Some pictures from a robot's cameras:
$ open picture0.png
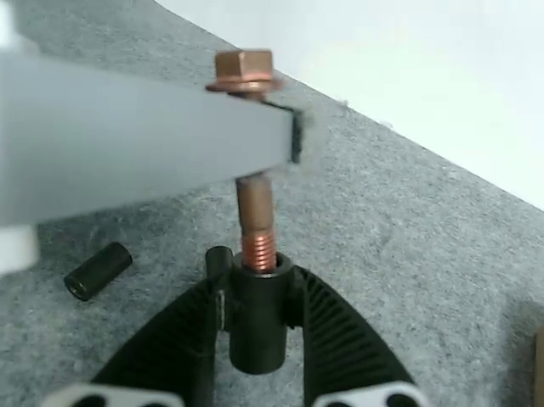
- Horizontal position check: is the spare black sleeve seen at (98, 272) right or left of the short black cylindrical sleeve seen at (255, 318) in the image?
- Left
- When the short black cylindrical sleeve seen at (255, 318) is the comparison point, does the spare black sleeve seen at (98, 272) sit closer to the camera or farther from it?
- Farther
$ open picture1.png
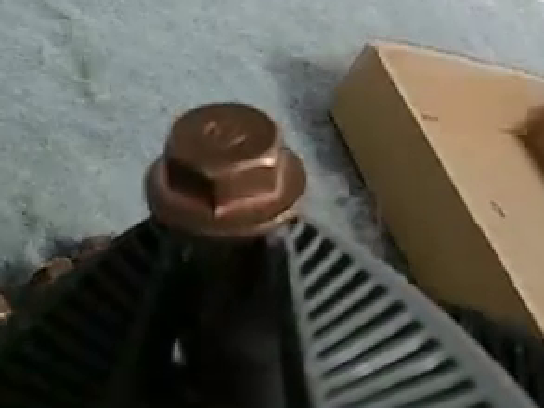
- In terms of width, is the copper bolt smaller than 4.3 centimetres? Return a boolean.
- True
